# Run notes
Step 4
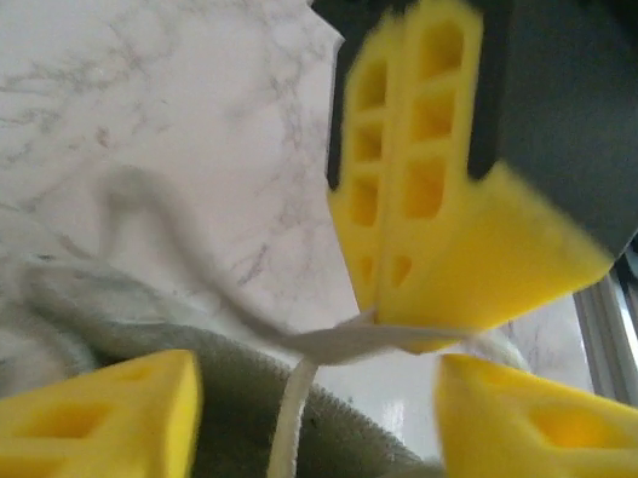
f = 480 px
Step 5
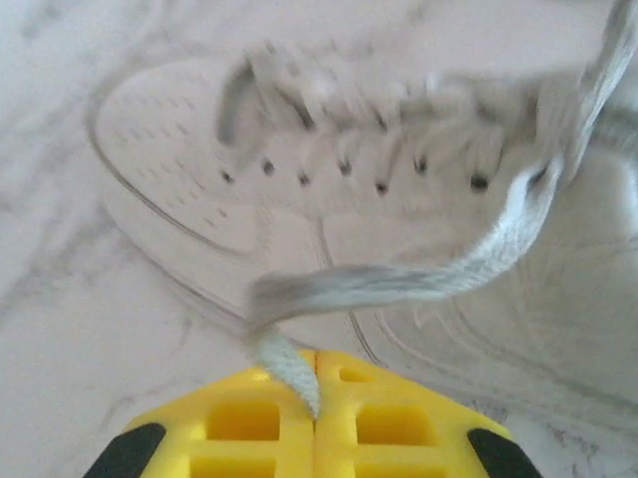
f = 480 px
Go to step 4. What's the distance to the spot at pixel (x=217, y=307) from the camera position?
22.0 centimeters
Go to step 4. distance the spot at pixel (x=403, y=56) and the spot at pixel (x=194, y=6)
32.0 centimeters
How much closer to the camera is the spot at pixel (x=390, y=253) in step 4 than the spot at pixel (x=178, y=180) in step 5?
6.4 centimeters
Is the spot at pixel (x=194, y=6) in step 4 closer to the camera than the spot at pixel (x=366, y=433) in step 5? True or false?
False
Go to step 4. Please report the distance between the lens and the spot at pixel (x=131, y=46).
30.2 centimeters
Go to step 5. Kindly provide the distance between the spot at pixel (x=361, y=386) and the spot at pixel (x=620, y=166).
5.6 centimeters
